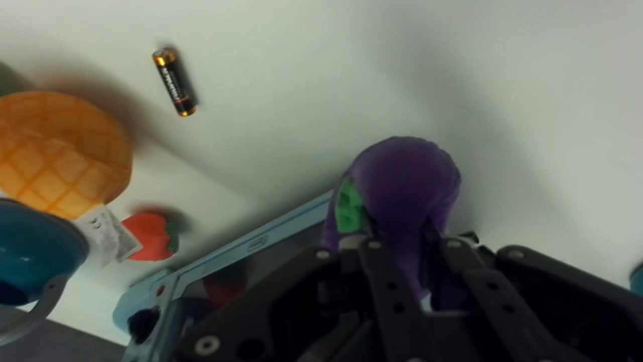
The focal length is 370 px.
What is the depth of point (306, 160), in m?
0.320
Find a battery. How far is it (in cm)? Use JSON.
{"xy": [173, 83], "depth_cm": 25.7}
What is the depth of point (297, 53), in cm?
25.3
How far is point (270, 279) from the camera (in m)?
0.109
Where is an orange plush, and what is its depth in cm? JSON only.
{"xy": [66, 151], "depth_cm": 23.9}
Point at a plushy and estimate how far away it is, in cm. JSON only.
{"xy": [409, 176], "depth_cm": 15.7}
